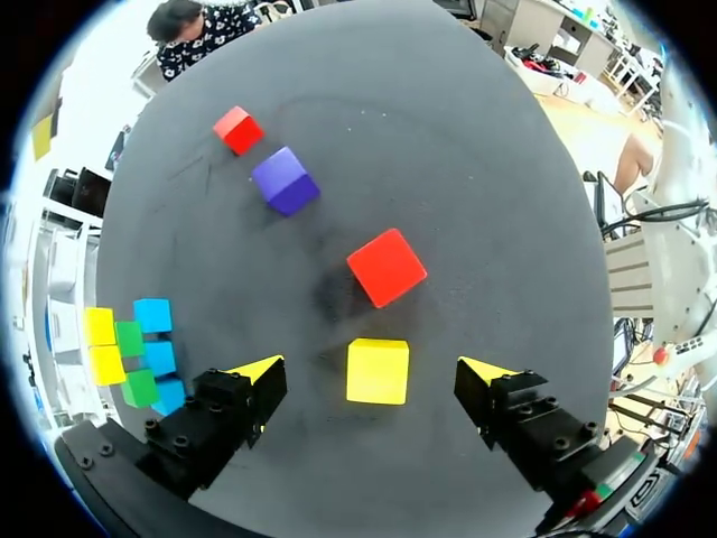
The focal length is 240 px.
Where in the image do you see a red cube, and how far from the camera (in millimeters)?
(387, 268), 113 millimeters

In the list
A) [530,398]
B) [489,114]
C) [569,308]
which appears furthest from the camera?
[489,114]

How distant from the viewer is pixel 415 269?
0.367 ft

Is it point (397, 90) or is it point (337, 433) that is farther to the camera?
point (397, 90)

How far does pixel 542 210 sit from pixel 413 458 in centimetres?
20.4

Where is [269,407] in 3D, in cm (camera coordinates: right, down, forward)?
(-4.3, 5.8, 8.4)

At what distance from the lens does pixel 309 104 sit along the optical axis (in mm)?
170

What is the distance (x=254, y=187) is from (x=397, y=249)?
12.9 cm

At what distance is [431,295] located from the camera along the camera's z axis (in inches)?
5.52

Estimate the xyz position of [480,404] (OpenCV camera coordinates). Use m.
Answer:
(0.046, 0.054, 0.079)

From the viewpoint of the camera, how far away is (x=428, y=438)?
0.419 feet

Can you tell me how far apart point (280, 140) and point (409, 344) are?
0.19 metres

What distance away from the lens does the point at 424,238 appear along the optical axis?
14.5cm

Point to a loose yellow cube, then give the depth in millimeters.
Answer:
[380, 356], 109 millimeters

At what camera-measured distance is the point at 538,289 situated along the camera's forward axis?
0.13m

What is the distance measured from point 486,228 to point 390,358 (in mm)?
103

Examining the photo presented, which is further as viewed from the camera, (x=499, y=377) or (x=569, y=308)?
(x=569, y=308)

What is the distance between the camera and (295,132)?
0.546 ft

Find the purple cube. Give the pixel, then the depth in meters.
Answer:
[286,181], 0.126 meters

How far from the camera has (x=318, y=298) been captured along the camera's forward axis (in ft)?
0.48
